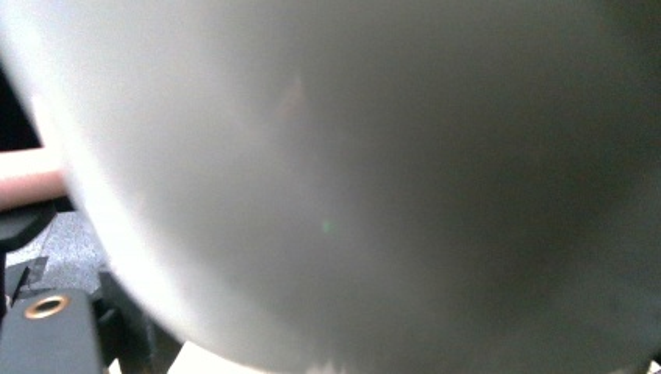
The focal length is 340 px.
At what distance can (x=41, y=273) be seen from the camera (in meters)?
1.213

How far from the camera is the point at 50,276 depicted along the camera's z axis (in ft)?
3.930

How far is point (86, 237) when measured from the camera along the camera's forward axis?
1.379 meters

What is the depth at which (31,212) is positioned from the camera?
0.347m
